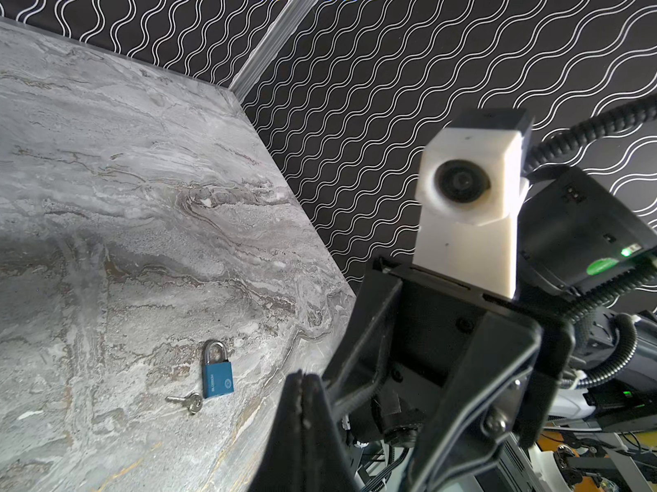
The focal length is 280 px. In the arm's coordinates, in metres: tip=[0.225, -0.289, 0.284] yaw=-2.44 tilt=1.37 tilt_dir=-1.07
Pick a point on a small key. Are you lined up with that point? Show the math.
Small key: at (194, 400)
Where the gripper would land if lowered straight down: (70, 487)
Gap right in the image ≈ 0.084 m
Gap up in the image ≈ 0.077 m
Image right, in the arm's axes = (cos(yaw), sin(yaw)) = (cos(-2.44), sin(-2.44)) = (-0.764, -0.645)
Image up, in the arm's axes = (-sin(yaw), cos(yaw)) = (0.645, -0.764)
Move = gap right × image right + gap up × image up = 0.084 × (-0.764, -0.645) + 0.077 × (0.645, -0.764) = (-0.015, -0.113) m
Goal = tip + move = (0.225, -0.289) + (-0.015, -0.113) = (0.210, -0.402) m
Length of the move = √((-0.015)² + (-0.113)²) = 0.114 m
Lined up (within 0.02 m)? 0.114 ≥ 0.02, so no
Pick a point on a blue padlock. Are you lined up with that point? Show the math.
Blue padlock: at (218, 376)
Where the gripper would land if lowered straight down: (70, 487)
Gap right in the image ≈ 0.103 m
Gap up in the image ≈ 0.103 m
Image right, in the arm's axes = (cos(yaw), sin(yaw)) = (cos(-2.44), sin(-2.44)) = (-0.764, -0.645)
Image up, in the arm's axes = (-sin(yaw), cos(yaw)) = (0.645, -0.764)
Move = gap right × image right + gap up × image up = 0.103 × (-0.764, -0.645) + 0.103 × (0.645, -0.764) = (-0.012, -0.145) m
Goal = tip + move = (0.225, -0.289) + (-0.012, -0.145) = (0.213, -0.434) m
Length of the move = √((-0.012)² + (-0.145)²) = 0.145 m
Lined up (within 0.02 m)? 0.145 ≥ 0.02, so no
